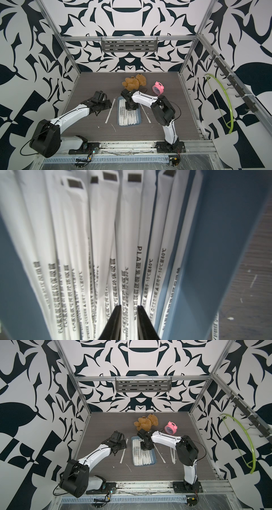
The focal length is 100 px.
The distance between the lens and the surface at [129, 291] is 0.101 m.
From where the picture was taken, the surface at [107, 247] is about 0.087 m away.
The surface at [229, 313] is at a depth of 0.123 m.
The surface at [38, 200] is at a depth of 0.073 m.
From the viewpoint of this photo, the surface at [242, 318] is 0.125 m away.
